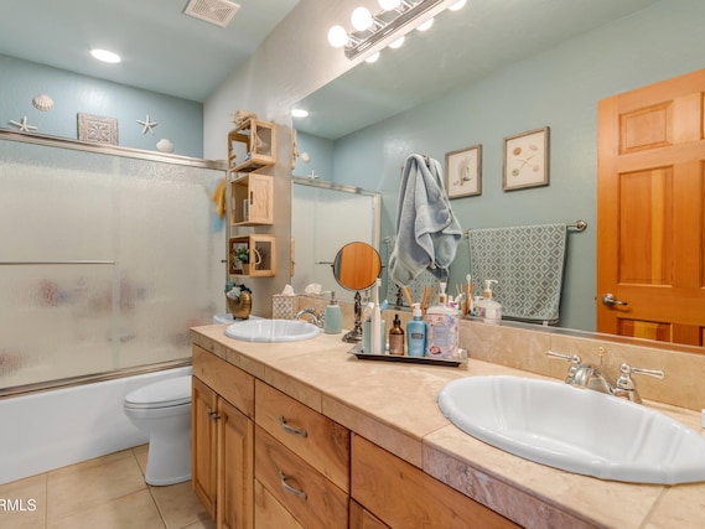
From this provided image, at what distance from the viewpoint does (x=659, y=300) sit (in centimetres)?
87

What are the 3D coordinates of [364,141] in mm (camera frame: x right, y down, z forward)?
(52, -534, 1581)

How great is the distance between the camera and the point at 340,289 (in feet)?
5.78

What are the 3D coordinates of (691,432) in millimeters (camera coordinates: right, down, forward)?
(558, 278, 610)

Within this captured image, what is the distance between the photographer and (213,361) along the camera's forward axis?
1.37 meters

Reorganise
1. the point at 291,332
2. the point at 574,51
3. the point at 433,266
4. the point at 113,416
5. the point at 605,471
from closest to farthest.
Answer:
1. the point at 605,471
2. the point at 574,51
3. the point at 433,266
4. the point at 291,332
5. the point at 113,416

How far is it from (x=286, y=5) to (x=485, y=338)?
1.96 meters

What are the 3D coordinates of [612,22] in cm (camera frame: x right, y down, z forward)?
(64, -60, 91)

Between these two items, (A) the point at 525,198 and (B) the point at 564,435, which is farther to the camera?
(A) the point at 525,198

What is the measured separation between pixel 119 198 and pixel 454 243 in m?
2.10

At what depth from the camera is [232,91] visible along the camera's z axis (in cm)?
262

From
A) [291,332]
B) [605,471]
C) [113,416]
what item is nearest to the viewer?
[605,471]

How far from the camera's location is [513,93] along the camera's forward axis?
1107 millimetres

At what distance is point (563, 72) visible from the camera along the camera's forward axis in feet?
3.30

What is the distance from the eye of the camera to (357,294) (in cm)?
147

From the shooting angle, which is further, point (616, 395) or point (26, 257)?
point (26, 257)

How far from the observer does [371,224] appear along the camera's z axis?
1535 millimetres

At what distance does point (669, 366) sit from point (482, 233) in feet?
1.85

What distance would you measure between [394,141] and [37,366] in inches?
89.4

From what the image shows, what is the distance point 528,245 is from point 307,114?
129cm

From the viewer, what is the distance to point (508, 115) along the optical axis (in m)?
1.12

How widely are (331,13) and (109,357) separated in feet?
7.59

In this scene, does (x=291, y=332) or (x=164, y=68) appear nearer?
(x=291, y=332)
